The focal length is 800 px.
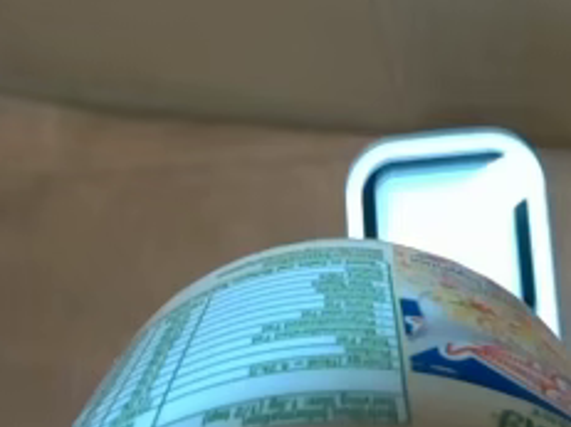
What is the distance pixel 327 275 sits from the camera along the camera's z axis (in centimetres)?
9.5

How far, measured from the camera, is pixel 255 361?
8.0 cm

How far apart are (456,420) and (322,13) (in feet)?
1.177

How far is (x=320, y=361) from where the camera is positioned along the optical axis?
78 millimetres

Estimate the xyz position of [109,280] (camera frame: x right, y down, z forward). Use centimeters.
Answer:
(-10.2, 3.9, 49.1)

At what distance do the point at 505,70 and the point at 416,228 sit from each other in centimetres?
10.0

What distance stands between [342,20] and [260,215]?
13.2 cm

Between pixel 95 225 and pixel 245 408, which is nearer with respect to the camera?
pixel 245 408

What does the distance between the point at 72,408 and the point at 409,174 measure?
231mm

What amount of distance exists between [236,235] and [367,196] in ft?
0.409

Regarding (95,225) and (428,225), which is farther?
(95,225)

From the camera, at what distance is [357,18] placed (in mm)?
403

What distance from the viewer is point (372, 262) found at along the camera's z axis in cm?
9.8

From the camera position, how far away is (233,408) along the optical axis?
73 mm

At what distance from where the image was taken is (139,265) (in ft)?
1.608

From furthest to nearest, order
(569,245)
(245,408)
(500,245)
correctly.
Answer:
(569,245), (500,245), (245,408)

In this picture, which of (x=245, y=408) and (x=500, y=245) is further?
(x=500, y=245)

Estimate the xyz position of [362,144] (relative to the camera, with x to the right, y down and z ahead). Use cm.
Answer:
(4.8, -4.2, 48.7)

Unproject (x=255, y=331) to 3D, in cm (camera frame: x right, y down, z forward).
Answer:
(-0.3, 1.2, 8.5)

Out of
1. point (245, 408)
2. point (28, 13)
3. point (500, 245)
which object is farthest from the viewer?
point (28, 13)

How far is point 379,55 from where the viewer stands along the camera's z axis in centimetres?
42.5

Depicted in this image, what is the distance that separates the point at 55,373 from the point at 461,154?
10.36 inches

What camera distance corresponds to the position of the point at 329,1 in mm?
397
